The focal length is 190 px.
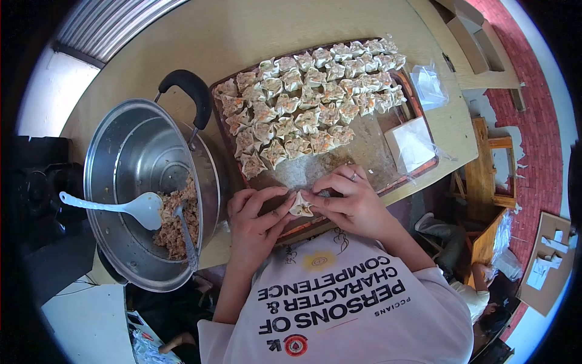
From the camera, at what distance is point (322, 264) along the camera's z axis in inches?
9.84

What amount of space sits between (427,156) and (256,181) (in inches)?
12.00

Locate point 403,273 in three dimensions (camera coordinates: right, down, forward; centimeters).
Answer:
(14.1, 11.8, 20.5)

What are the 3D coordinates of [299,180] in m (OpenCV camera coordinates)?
(0.000, -0.009, 0.294)

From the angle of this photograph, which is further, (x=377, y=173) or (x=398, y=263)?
(x=377, y=173)

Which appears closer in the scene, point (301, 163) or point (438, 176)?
point (301, 163)

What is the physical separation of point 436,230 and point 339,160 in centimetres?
157.2

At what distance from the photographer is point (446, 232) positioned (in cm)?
120.3

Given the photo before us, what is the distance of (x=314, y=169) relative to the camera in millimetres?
294

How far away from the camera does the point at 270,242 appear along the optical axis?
273 mm

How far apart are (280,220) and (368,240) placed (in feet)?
0.48

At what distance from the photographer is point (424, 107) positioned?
1.010 ft

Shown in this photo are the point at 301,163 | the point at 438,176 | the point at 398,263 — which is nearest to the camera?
the point at 398,263

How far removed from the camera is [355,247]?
0.27 m

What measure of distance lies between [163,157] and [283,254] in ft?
0.97

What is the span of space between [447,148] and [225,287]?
552 millimetres

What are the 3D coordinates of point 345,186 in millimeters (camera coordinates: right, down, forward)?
(61, -1, 242)

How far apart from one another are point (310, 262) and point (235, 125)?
234 mm

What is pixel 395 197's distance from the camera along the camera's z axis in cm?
32.7

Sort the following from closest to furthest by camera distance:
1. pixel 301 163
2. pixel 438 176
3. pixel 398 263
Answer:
pixel 398 263 < pixel 301 163 < pixel 438 176

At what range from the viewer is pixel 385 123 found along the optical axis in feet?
0.97

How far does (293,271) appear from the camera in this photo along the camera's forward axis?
247 mm
